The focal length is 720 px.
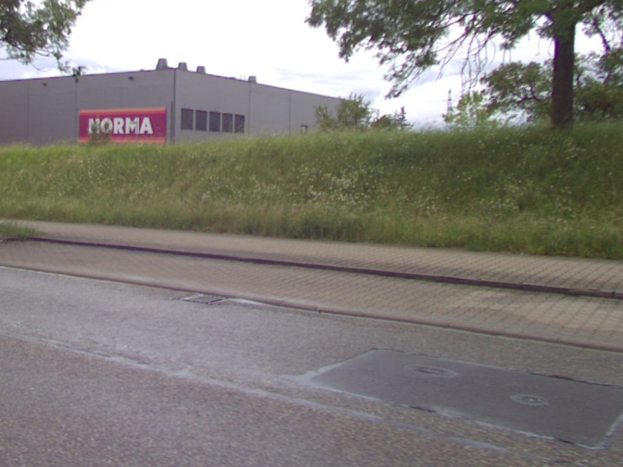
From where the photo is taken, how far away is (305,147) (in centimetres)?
2101

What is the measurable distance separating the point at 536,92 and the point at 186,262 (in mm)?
41978

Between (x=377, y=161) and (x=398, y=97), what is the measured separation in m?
1.83

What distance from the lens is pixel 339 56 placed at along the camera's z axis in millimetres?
18763

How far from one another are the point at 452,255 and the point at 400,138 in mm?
7435

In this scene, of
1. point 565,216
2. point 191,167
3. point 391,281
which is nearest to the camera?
point 391,281

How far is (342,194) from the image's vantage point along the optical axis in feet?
57.2

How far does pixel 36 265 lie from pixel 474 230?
7.77 metres

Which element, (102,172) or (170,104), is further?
(170,104)

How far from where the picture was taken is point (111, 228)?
57.7 feet

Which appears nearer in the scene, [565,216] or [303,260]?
[303,260]

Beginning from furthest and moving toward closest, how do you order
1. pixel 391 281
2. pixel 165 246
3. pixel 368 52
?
pixel 368 52 → pixel 165 246 → pixel 391 281

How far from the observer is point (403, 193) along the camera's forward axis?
17.1m

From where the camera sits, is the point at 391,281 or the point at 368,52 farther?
the point at 368,52

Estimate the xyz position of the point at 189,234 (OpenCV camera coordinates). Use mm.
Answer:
(-2795, 43, 16349)

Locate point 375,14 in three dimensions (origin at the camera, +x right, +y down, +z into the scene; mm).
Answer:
(1459, -4964, 17036)

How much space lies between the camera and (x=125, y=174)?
22825 mm

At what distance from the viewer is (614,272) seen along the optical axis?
1105cm

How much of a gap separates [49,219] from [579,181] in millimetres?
12846

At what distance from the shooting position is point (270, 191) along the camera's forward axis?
18.3m

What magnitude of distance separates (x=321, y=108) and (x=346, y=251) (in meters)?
42.0

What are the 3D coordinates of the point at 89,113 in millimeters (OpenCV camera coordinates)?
(-23777, -12420, 73986)

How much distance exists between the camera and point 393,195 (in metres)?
17.2
